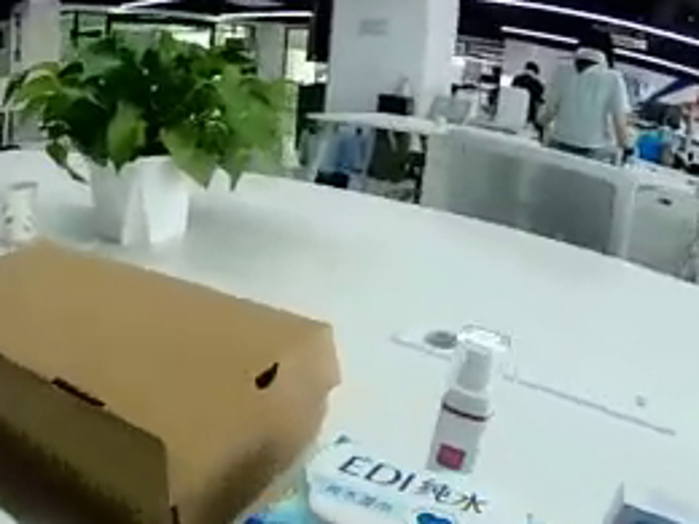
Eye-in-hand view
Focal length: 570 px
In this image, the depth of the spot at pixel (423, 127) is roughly 3.56 meters.
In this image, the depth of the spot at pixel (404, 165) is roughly 4.72 meters.
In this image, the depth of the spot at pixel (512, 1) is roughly 5.85 meters.
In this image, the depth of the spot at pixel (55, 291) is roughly 0.36 meters.
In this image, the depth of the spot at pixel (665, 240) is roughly 2.69 meters.
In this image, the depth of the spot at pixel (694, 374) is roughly 0.57 meters.
